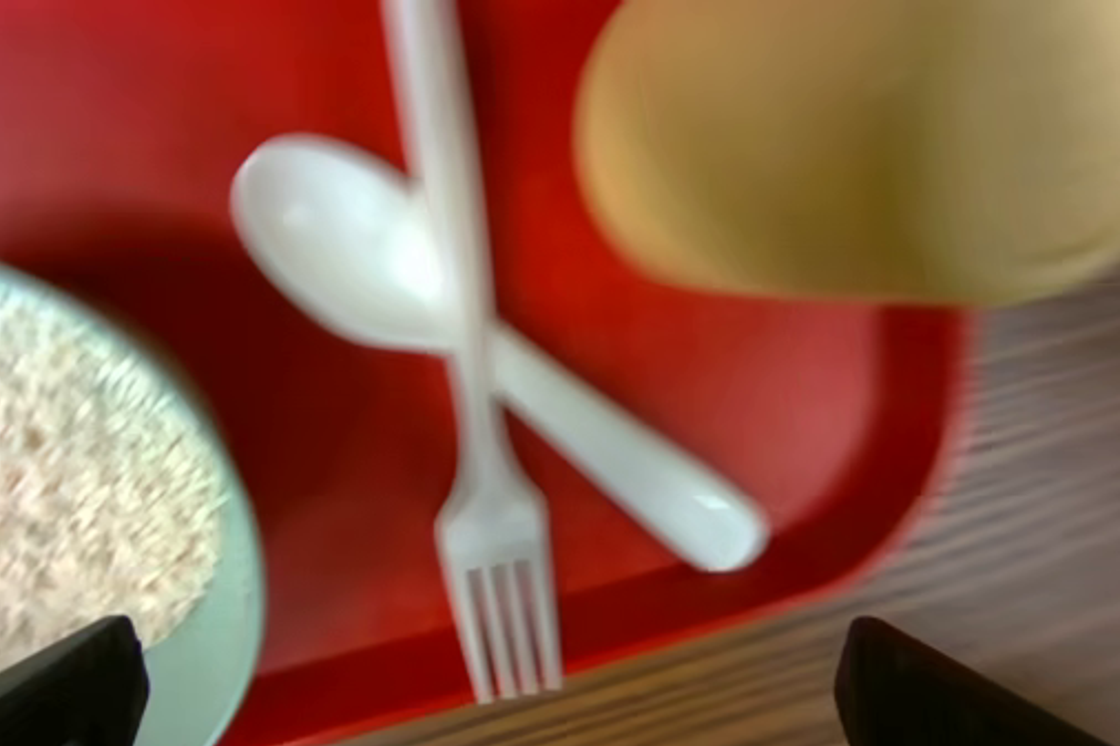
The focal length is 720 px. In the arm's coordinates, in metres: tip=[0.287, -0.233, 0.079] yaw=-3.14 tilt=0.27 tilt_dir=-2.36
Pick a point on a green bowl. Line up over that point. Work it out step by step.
Green bowl: pixel (202, 671)
Going straight down, the gripper lands at: (426, 450)
Error right in the image: about -0.048 m
Error up in the image: about -0.033 m
Image right, in the arm's axes = (cos(yaw), sin(yaw)) = (cos(-3.14), sin(-3.14)) = (-1.000, -0.002)
Image up, in the arm's axes = (-sin(yaw), cos(yaw)) = (0.002, -1.000)
Move = error right * image right + error up * image up = -0.048 * (-1.000, -0.002) + (-0.033) * (0.002, -1.000) = (0.048, 0.033) m
Goal = tip + move = (0.287, -0.233) + (0.048, 0.033) = (0.335, -0.200) m
Length of the move = sqrt(0.048^2 + 0.033^2) = 0.058 m
Lined up before moving (within 0.02 m)? 0.058 >= 0.02, so no
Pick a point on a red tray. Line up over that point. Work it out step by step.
Red tray: pixel (25, 129)
Going straight down, the gripper lands at: (426, 450)
Error right in the image: about -0.078 m
Error up in the image: about 0.071 m
Image right, in the arm's axes = (cos(yaw), sin(yaw)) = (cos(-3.14), sin(-3.14)) = (-1.000, -0.002)
Image up, in the arm's axes = (-sin(yaw), cos(yaw)) = (0.002, -1.000)
Move = error right * image right + error up * image up = -0.078 * (-1.000, -0.002) + 0.071 * (0.002, -1.000) = (0.078, -0.071) m
Goal = tip + move = (0.287, -0.233) + (0.078, -0.071) = (0.365, -0.304) m
Length of the move = sqrt(0.078^2 + (-0.071)^2) = 0.105 m
Lined up before moving (within 0.02 m)? 0.105 >= 0.02, so no
